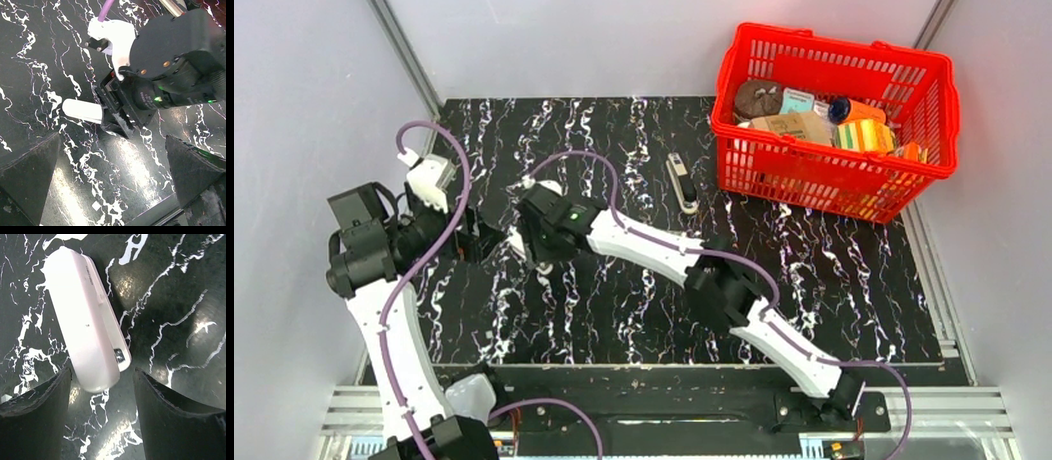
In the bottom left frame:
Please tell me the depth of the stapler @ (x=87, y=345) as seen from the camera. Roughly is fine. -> approximately 5 inches
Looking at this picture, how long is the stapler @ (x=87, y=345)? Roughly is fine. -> approximately 4 inches
